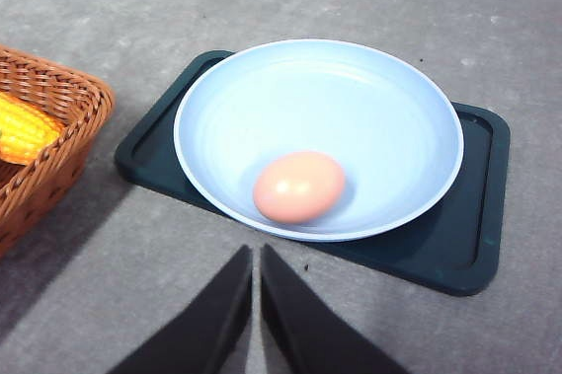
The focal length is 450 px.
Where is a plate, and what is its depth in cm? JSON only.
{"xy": [343, 100], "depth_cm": 36.1}
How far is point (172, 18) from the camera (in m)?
0.48
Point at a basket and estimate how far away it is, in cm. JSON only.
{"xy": [19, 193], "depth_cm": 24.4}
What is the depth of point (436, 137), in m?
0.32
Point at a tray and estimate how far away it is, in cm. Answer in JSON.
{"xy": [444, 251], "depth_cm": 27.3}
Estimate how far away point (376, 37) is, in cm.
44.0
